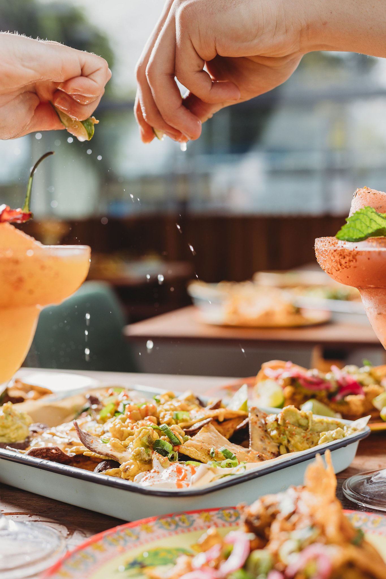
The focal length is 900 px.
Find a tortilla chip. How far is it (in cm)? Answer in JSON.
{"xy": [216, 443], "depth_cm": 73.9}
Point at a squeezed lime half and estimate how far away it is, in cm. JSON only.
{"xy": [77, 125], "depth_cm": 79.1}
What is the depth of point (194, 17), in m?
0.791
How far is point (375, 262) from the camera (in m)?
0.706
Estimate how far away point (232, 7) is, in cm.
78.6
